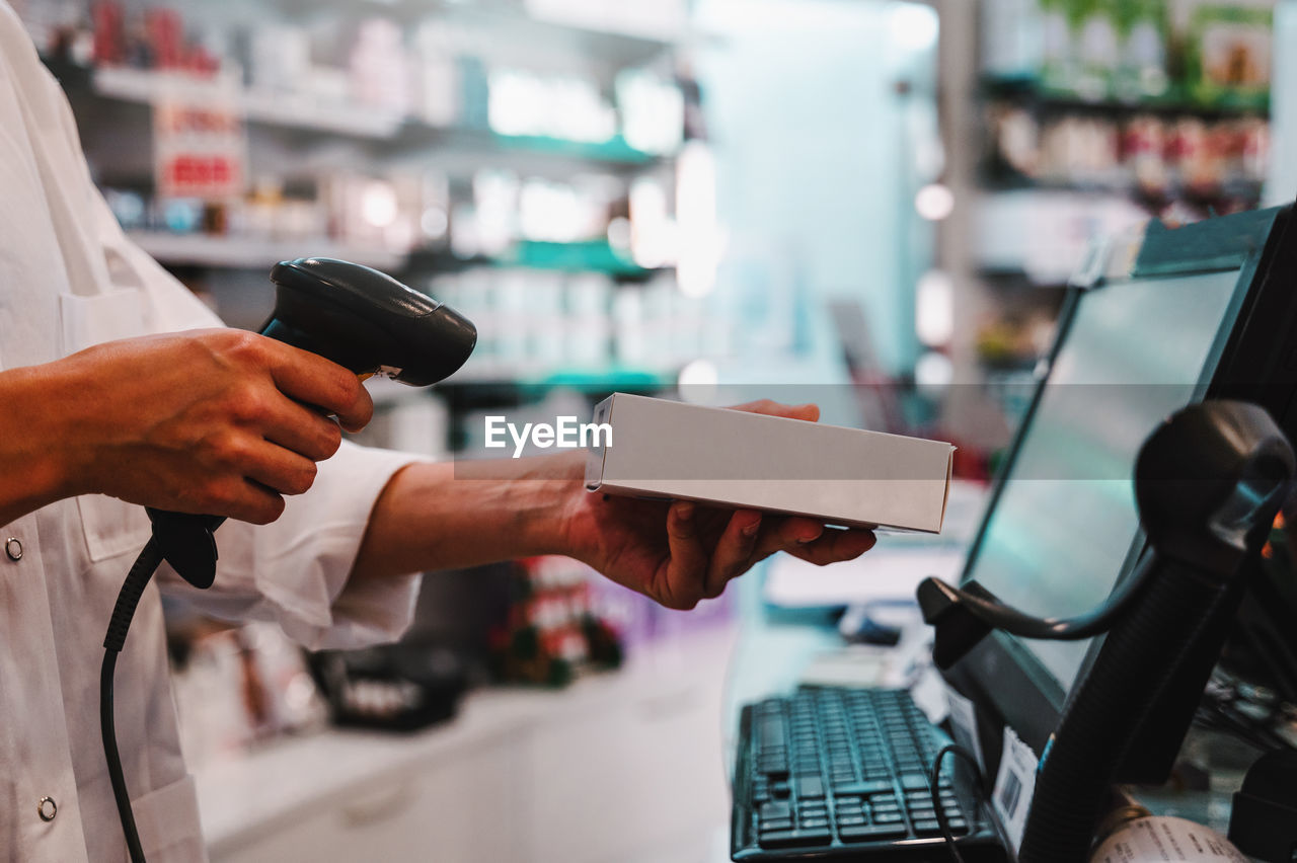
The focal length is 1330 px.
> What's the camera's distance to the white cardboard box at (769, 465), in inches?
Depth: 25.6 inches.
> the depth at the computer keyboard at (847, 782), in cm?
I'd estimate 77.8 centimeters.
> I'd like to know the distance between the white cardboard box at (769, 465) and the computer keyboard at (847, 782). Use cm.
23.5 centimeters
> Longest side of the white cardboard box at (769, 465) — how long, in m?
around 0.175 meters
